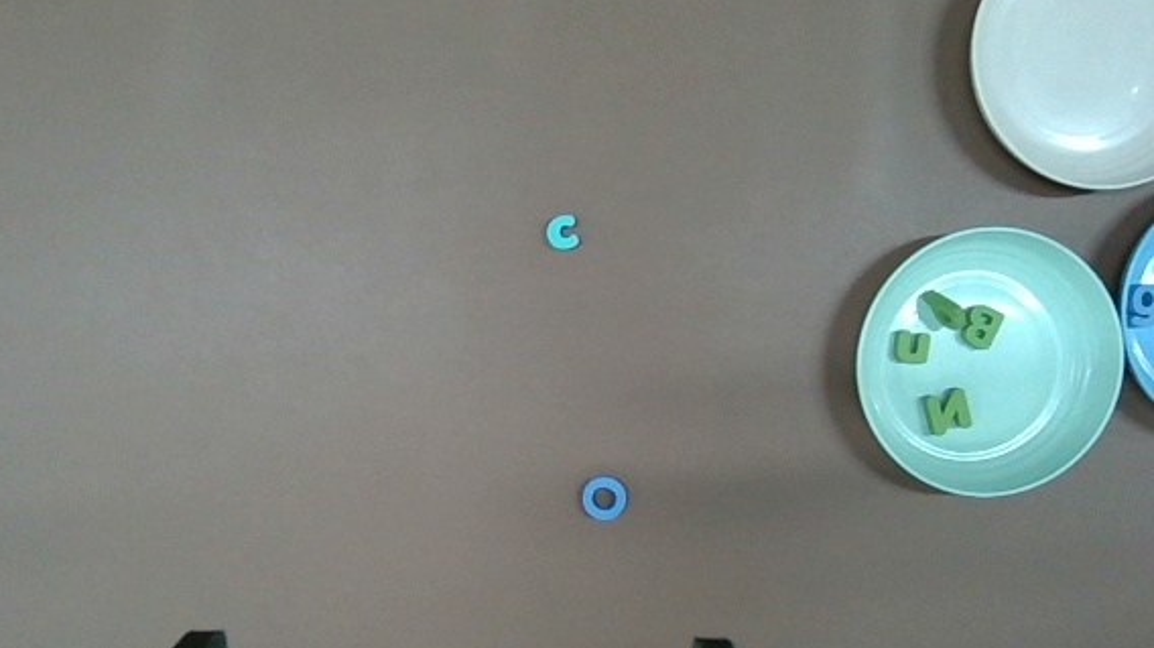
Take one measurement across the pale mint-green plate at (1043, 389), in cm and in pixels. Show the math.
True size ≈ 19.9 cm
Edge pixels: (990, 228), (990, 494)
Apparent size = 494 - 228 = 266 px
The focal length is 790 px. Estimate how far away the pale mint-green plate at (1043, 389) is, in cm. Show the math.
Distance from the camera = focal length × true size / apparent size = 790 × 19.9 / 266 = 59.1 cm
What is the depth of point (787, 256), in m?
0.59
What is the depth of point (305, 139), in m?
0.58
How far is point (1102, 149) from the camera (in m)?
0.59
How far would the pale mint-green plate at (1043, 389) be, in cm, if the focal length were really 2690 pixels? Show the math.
Distance from the camera = focal length × true size / apparent size = 2690 × 19.9 / 266 = 201.2 cm
